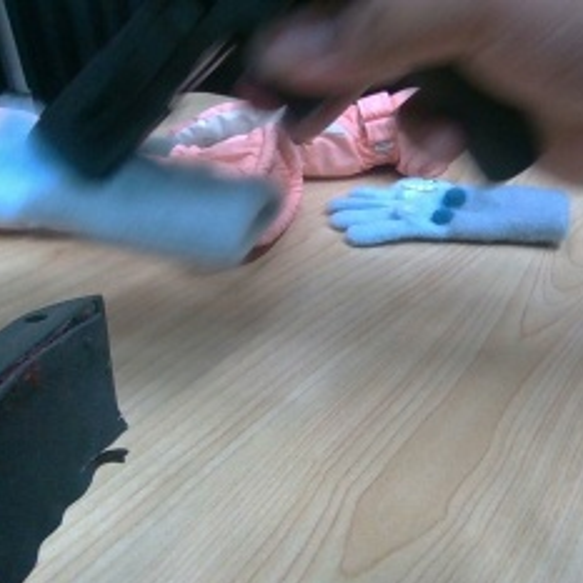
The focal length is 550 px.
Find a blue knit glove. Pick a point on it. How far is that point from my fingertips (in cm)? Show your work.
Where the fingertips would meet: at (374, 336), depth ≈ 11.4 cm
Blue knit glove: at (426, 208), depth ≈ 30.5 cm
Ahead = object depth - fingertip depth = 30.5 - 11.4 = 19.1 cm
Right of the fingertips ≈ 4.6 cm
Down from the fingertips ≈ -5.9 cm
Straight-line distance = √(ahead² + right² + down²) = √(19.1² + 4.6² + (-5.9)²) = 20.5 cm
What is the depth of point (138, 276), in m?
0.263
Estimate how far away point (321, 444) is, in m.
0.173
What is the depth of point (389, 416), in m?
0.184
